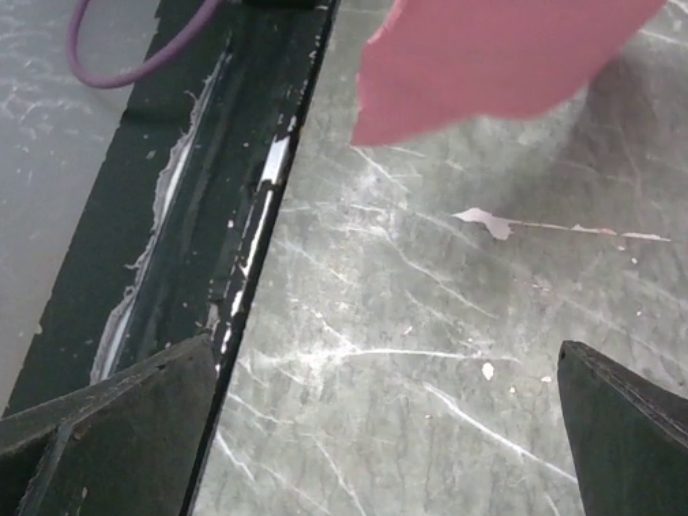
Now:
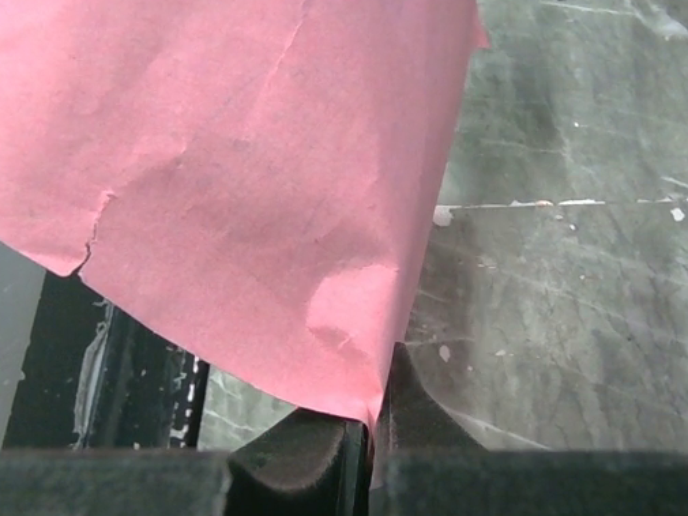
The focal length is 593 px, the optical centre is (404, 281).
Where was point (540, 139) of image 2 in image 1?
[610, 166]
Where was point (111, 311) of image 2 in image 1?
[141, 276]
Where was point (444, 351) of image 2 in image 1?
[488, 369]
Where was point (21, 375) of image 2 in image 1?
[37, 328]
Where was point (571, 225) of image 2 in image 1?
[633, 258]
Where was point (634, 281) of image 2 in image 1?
out of view
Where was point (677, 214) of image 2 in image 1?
out of view
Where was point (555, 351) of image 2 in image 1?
hidden
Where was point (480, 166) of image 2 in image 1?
[545, 184]
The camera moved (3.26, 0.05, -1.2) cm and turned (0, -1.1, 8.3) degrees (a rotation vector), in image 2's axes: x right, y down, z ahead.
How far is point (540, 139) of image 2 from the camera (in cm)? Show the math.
In image 1: (610, 166)
Lens distortion: small
Without the rotation = (610, 166) rotated by (0, 1.1, -8.3) degrees = (604, 136)
Shift in x = 604 - 540 = 64 px
Pixels from centre = 604 - 404 = 200 px
Depth = (focal length * move right - pixels from centre * move ahead) / shift = (593 * 3.26 - 200 * (-1.2)) / 64 = (1933.18 - (-240)) / 64 = 2173.18 / 64 = 34.0 cm
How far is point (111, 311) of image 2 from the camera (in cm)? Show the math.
In image 1: (141, 276)
Lens distortion: small
Without the rotation = (141, 276) rotated by (0, 1.1, -8.3) degrees = (156, 313)
Shift in x = 156 - 111 = 45 px
Pixels from centre = 156 - 404 = -248 px
Depth = (focal length * move right - pixels from centre * move ahead) / shift = (593 * 3.26 - (-248) * (-1.2)) / 45 = (1933.18 - 297.6) / 45 = 1635.58 / 45 = 36.3 cm
